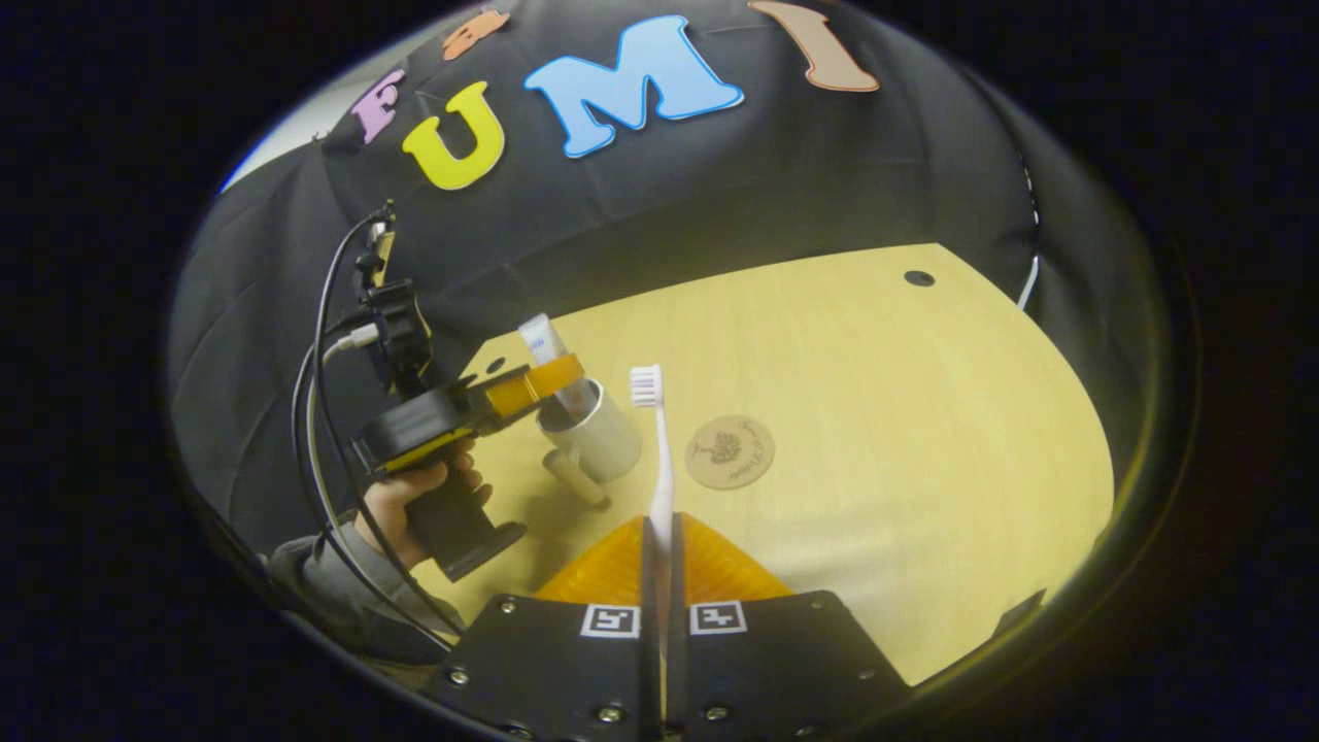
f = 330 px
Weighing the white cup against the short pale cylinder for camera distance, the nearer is the short pale cylinder.
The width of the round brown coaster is 8 cm.
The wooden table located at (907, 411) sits 24 cm from the camera.
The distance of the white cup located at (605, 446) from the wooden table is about 27 cm.
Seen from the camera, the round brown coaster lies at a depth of 28 cm.
